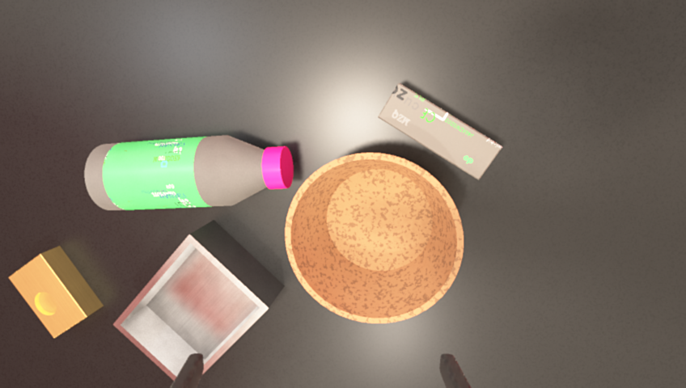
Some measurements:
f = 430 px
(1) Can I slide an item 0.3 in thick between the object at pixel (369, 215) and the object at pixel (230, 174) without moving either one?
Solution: Yes
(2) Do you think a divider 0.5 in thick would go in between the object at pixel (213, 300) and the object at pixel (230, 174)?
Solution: Yes
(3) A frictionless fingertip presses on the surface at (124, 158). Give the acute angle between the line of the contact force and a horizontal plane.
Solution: 52 degrees
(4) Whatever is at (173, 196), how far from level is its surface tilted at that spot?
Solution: 32 degrees
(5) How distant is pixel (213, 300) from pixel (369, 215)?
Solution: 6.1 in
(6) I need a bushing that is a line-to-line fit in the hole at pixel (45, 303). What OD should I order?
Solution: 0.9 in
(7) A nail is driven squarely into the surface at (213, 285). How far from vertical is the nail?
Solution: 0 degrees
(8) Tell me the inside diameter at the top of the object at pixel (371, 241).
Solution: 4.3 in
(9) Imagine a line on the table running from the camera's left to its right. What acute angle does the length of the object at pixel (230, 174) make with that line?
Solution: 5 degrees
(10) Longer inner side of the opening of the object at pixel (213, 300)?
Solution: 4.0 in
